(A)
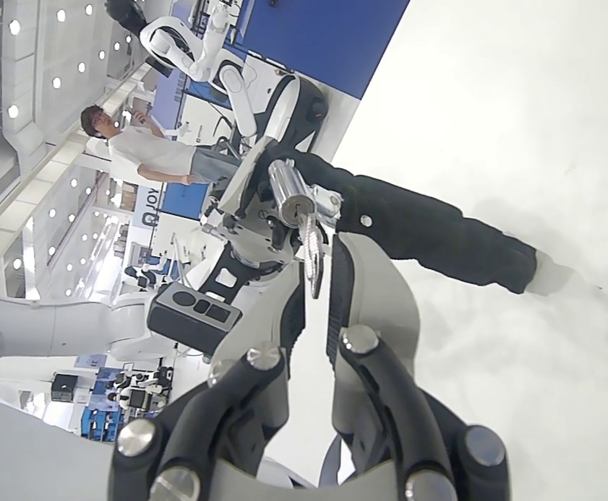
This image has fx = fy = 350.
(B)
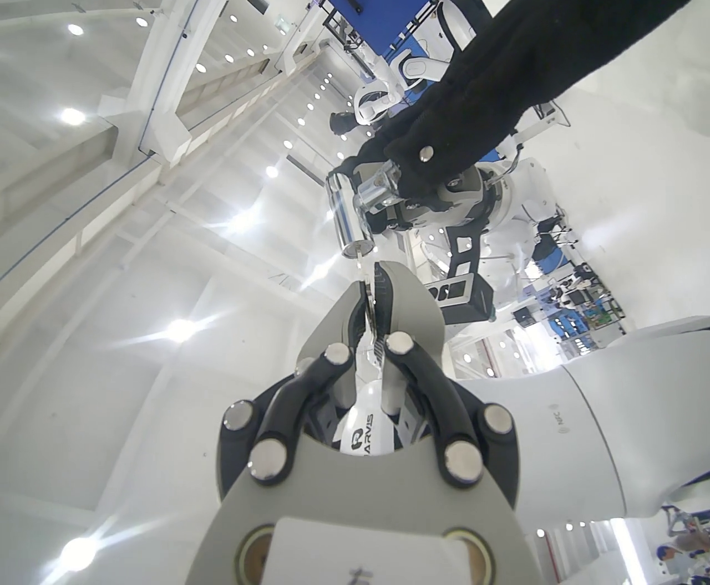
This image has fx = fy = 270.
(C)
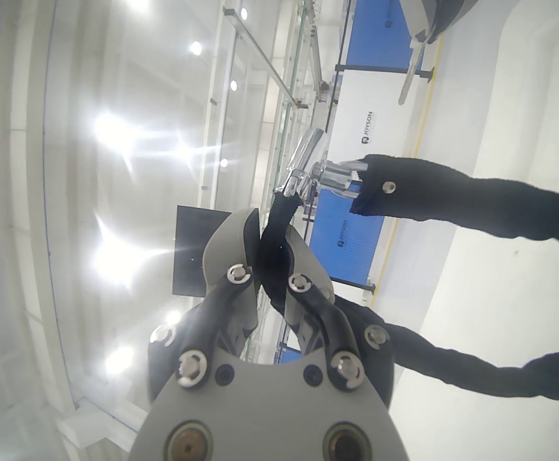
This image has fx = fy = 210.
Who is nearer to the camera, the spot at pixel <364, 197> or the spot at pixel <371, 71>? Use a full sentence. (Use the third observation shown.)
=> In the depth comparison of the spot at pixel <364, 197> and the spot at pixel <371, 71>, the closer one is the spot at pixel <364, 197>.
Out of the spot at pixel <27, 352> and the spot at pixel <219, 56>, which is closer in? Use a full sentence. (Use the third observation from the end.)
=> Between the spot at pixel <27, 352> and the spot at pixel <219, 56>, the one more in the foreground is the spot at pixel <27, 352>.
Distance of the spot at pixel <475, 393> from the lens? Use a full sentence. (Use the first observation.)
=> From the lens, the spot at pixel <475, 393> is about 32.2 centimetres away.
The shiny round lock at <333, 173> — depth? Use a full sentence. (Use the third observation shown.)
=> The camera depth at the shiny round lock at <333, 173> is 10.7 centimetres.
